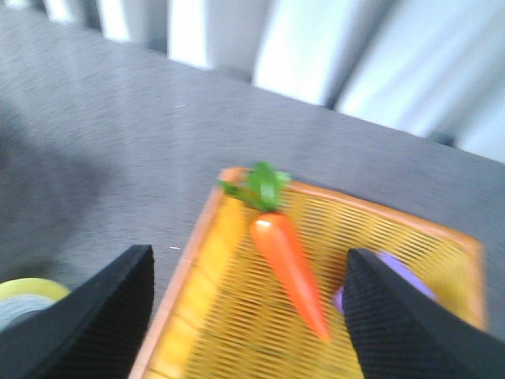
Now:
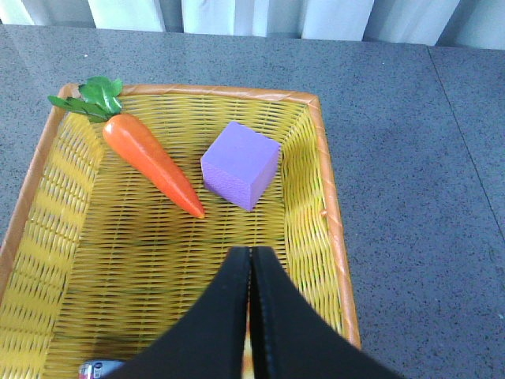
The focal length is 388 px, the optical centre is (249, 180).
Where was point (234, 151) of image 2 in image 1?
hidden
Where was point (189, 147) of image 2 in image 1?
[322, 250]
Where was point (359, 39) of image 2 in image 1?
out of view
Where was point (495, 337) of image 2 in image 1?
out of view
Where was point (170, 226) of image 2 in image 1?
[291, 338]
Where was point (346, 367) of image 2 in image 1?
on the gripper
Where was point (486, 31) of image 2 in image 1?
out of view
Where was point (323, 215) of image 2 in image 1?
out of view
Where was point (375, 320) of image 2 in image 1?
out of view
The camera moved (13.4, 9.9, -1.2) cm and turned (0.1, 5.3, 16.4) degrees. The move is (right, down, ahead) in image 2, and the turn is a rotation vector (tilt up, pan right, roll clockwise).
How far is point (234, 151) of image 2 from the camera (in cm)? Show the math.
Same point in image 1: hidden, so can't triangulate
Estimated depth ≈ 39.4 cm
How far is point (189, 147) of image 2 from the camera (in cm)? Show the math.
Same point in image 1: (322, 250)
Lens distortion: small
Without the rotation = (322, 250) rotated by (-0.1, -5.3, -16.4) degrees = (302, 232)
Shift in x = 302 − 189 = 113 px
Pixels from centre = 302 − 249 = 53 px
Depth = (focal length × move right − pixels from centre × move ahead) ÷ shift = (388 × 13.4 − 53 × (-1.2)) ÷ 113 = (5199.2 − (-63.6)) ÷ 113 = 5262.8 ÷ 113 = 46.6 cm
